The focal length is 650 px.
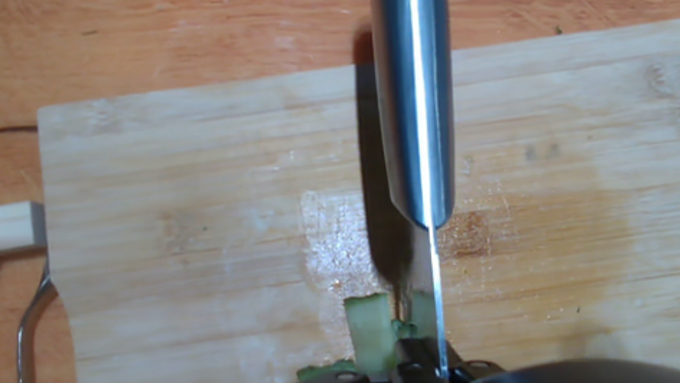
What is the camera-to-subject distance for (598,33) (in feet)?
0.965

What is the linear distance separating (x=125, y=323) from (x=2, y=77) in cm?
13.4

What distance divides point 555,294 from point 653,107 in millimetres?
92

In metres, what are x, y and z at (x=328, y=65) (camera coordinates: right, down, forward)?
(-0.006, -0.060, 0.309)

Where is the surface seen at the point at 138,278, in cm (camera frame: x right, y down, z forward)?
(-8.6, 3.7, 27.5)

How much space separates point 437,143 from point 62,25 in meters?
0.214

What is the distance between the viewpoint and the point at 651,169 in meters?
0.284

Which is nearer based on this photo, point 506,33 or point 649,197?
point 649,197

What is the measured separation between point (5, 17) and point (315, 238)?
0.185m

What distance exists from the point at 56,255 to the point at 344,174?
12.9 cm

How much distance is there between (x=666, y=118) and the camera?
288mm

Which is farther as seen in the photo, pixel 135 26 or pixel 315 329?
pixel 135 26

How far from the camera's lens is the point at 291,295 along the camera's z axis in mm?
275

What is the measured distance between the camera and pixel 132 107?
286 millimetres

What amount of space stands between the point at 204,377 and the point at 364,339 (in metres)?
0.069

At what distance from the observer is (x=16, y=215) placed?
274mm

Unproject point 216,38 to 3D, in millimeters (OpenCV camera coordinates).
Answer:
(-59, -73, 310)

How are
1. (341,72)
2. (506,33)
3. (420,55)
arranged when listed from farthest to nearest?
(506,33), (341,72), (420,55)

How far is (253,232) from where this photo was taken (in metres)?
0.279

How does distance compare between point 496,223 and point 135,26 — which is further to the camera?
point 135,26

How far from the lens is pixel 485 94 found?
0.289 meters

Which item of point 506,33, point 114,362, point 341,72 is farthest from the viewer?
point 506,33

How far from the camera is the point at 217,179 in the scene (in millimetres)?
283
